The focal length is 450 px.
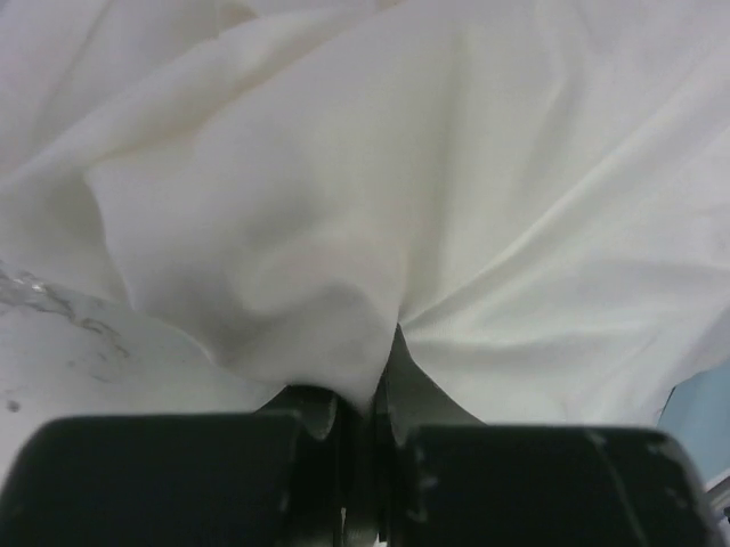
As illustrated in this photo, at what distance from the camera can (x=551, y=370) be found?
0.188m

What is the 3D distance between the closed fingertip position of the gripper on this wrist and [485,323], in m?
0.042

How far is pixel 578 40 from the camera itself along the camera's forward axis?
5.12 inches

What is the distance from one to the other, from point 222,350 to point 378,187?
64 mm

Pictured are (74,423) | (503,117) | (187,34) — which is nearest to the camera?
(74,423)

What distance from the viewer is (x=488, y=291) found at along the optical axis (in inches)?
5.95

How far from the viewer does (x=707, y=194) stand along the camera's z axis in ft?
0.558

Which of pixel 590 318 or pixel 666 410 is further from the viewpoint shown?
pixel 666 410

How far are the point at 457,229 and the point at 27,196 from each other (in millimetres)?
110

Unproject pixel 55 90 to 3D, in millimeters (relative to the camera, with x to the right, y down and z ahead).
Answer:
(-66, -39, 92)

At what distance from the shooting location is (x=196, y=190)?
0.353ft

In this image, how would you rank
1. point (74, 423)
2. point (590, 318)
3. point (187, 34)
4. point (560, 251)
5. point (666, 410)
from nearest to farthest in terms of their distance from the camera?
point (74, 423) < point (187, 34) < point (560, 251) < point (590, 318) < point (666, 410)

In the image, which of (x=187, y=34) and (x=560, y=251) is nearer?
(x=187, y=34)

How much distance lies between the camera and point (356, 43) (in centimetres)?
11.0

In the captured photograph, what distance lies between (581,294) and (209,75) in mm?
145

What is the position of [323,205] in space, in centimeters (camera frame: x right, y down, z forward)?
(-1.3, -1.9, 12.1)

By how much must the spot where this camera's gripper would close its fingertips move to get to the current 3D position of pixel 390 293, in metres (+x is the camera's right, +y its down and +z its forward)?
(0.007, -0.013, -0.017)

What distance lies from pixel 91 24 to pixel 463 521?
0.110m

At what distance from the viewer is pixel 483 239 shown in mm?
144

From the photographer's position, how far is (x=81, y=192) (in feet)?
0.328

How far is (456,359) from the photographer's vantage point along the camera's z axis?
159 millimetres

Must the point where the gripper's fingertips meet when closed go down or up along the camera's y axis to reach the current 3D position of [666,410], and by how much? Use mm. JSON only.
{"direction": "down", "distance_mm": 81}

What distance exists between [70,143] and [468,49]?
9.9cm

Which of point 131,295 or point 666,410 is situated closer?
point 131,295

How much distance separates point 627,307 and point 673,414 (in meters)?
0.212

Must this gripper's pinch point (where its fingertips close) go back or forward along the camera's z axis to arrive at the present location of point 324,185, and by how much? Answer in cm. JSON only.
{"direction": "back", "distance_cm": 3.1}

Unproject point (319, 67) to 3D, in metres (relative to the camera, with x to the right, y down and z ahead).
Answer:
(-0.013, -0.051, 0.109)
